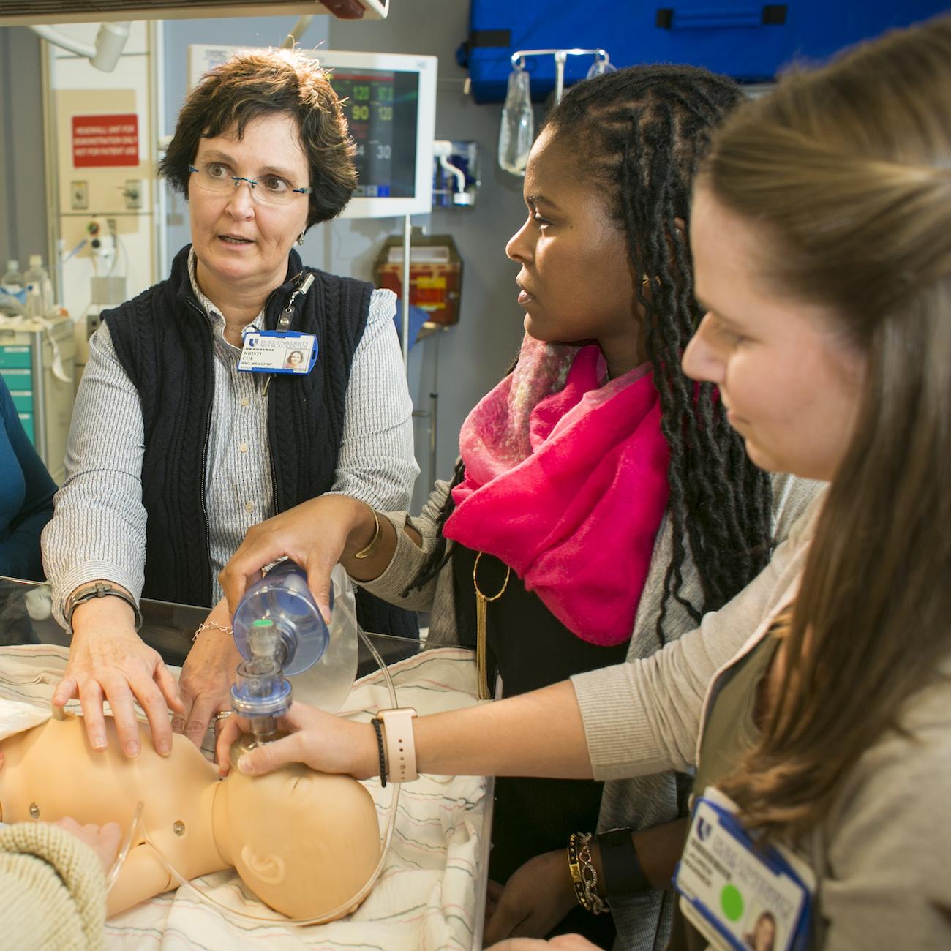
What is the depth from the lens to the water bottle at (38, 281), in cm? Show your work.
Edge pixels: (36, 254), (40, 316)
Physical span parallel to the image plane ≈ 27.2 cm
Span in the image = √((40 - 36)² + (316 - 254)²) = 62 px
Focal length ≈ 890 px
Depth = focal length × physical span / span in the image = 890 × 27.2 / 62 = 390.5 cm
